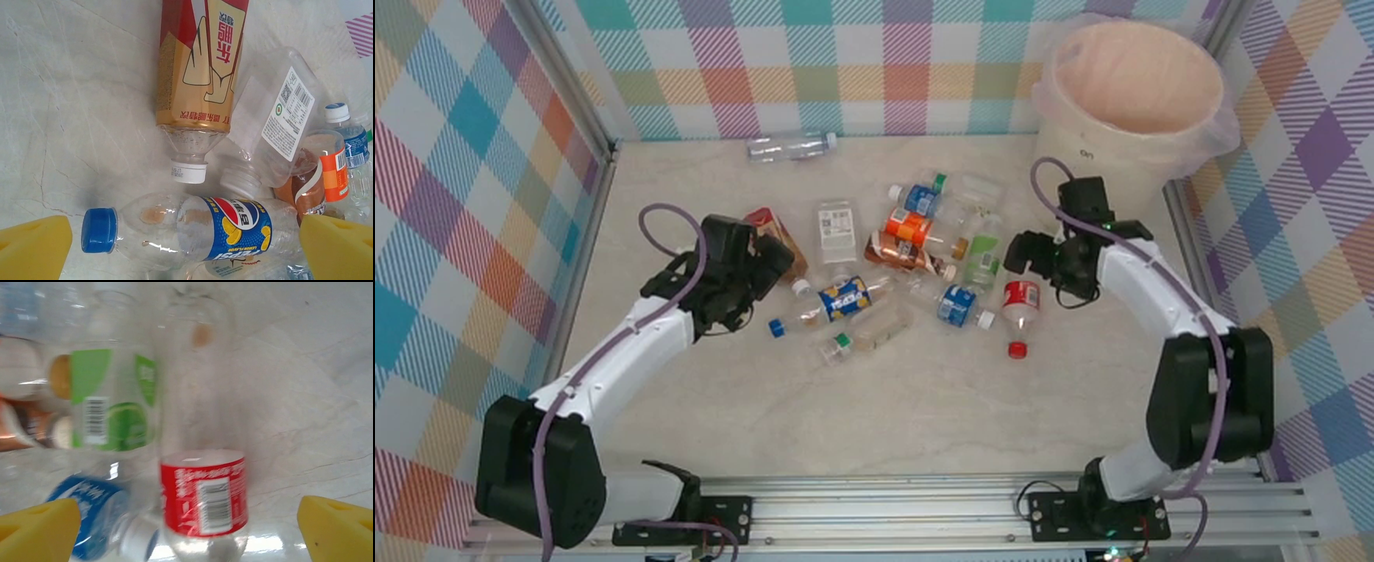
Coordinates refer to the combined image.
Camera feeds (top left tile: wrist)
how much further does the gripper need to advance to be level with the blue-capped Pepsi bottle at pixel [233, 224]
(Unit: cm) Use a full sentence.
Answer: In the gripper's forward direction, the gap from the tips to the blue-capped Pepsi bottle at pixel [233, 224] measures 8.0cm.
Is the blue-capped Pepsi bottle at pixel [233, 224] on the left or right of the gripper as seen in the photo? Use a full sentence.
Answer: The blue-capped Pepsi bottle at pixel [233, 224] lies to the gripper's right.
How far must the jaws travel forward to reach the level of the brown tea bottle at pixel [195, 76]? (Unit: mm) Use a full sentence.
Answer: Along the gripper's pointing direction, the brown tea bottle at pixel [195, 76] lies ahead of the fingertips by 105mm.
